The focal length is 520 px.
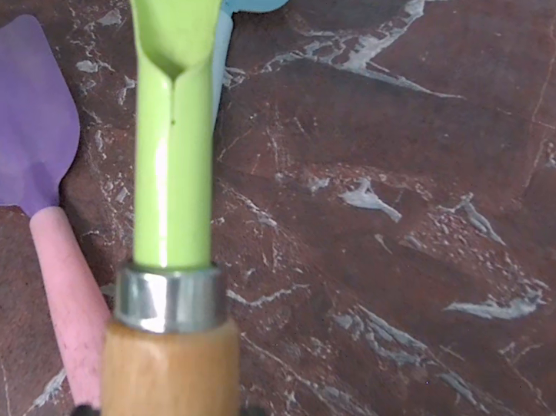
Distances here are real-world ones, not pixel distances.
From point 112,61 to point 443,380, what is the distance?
205 millimetres

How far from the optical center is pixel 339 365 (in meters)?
0.23

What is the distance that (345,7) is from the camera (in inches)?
11.03

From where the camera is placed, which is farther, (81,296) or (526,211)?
(526,211)

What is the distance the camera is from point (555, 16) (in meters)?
0.28

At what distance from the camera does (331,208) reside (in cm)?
24.6

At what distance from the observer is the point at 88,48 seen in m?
0.27

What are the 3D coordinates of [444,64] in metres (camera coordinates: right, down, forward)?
(0.078, -0.068, 0.272)

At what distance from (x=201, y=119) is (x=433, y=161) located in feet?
0.63

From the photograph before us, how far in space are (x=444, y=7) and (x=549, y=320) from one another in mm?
145

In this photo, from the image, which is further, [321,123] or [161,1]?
[321,123]

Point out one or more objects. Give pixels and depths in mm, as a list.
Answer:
- green rake (173,162): 76 mm

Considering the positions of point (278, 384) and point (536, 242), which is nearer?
point (278, 384)

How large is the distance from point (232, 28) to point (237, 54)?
1.6cm

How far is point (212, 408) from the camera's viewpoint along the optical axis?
0.235ft

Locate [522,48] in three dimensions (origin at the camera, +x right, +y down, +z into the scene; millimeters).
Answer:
(115, -74, 276)

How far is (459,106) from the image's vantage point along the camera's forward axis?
0.27 metres

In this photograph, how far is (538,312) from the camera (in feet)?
0.78
